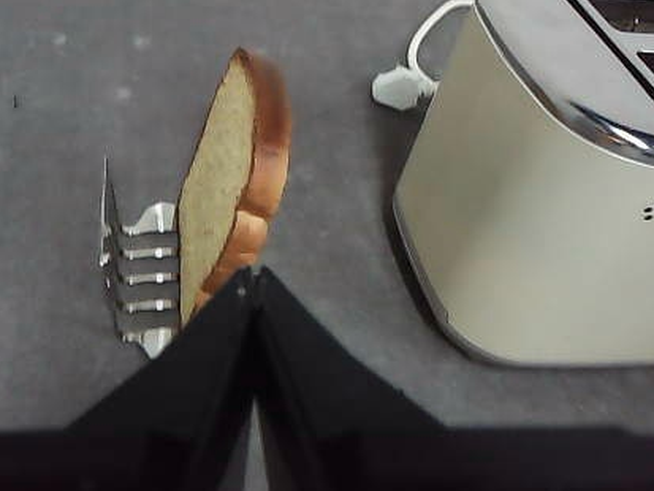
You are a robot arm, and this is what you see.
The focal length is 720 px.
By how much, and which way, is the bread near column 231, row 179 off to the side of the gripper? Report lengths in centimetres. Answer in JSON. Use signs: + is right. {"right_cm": -1.1}
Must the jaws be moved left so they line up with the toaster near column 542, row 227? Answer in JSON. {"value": false}
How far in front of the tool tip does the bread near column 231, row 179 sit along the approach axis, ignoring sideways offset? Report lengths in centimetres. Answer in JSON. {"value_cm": 21.0}
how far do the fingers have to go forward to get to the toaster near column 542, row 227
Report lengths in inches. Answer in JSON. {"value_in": 7.6}
